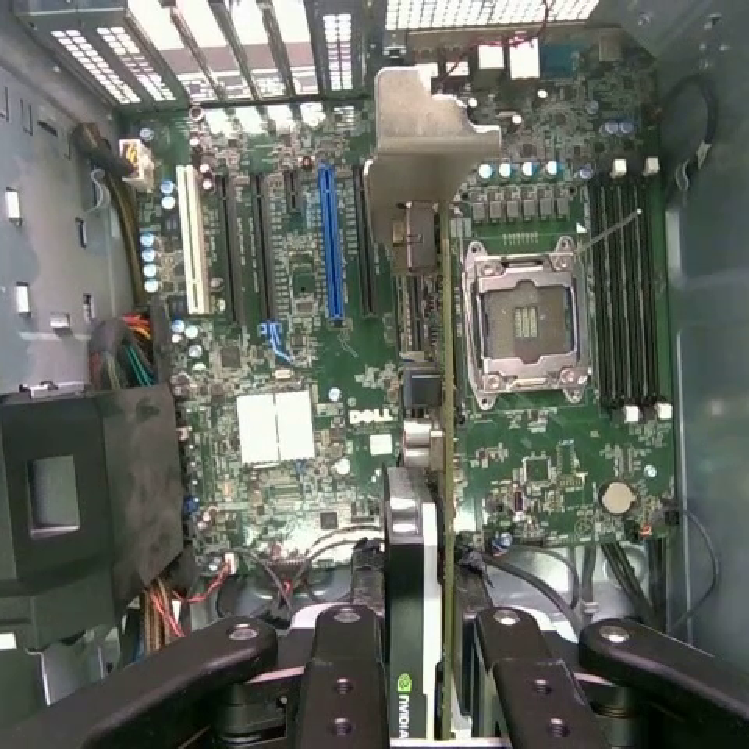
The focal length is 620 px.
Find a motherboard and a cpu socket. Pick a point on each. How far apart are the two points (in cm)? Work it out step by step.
Motherboard: at (301, 347), depth ≈ 37.9 cm
Cpu socket: at (523, 300), depth ≈ 38.0 cm
Difference in the image plane ≈ 14.0 cm
Depth difference = 38.0 − 37.9 = 0.1 cm
Total distance = √(difference in the image plane² + depth difference²) = √(14.0² + 0.1²) = 14.0 cm
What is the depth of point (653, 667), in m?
0.089
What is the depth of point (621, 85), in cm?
37.8
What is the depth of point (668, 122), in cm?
36.7
